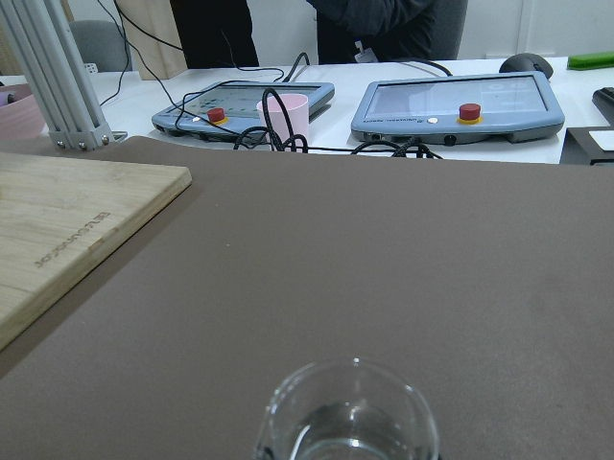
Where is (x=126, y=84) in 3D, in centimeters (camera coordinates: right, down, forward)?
(-48.2, -38.1, 117.4)

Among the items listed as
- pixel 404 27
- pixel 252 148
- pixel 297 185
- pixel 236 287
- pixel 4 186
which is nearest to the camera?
pixel 236 287

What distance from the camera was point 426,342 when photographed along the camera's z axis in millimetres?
234

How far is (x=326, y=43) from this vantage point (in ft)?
4.06

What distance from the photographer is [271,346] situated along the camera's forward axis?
24.5 centimetres

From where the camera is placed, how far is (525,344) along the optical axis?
0.738 ft

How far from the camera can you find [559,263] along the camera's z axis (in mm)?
270

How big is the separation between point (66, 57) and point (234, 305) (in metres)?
0.36

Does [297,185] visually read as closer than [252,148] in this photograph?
Yes

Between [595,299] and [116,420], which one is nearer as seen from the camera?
[116,420]

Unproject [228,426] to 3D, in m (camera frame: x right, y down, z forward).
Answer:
(-0.037, 0.093, 0.208)

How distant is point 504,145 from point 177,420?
0.56 m

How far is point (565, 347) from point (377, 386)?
0.352 feet

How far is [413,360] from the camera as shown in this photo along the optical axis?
0.739 feet

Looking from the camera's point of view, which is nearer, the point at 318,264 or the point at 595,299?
the point at 595,299

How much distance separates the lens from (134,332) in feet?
0.88

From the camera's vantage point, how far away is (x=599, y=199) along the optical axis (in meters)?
0.32

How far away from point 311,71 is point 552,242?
860 mm

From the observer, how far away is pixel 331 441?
6.23 inches

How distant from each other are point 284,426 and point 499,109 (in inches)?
24.13

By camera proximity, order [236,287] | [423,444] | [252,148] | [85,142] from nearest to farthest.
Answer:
[423,444]
[236,287]
[85,142]
[252,148]

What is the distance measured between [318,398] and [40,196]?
34.5cm

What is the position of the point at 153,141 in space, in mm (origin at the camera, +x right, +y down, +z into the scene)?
(-175, -98, 500)
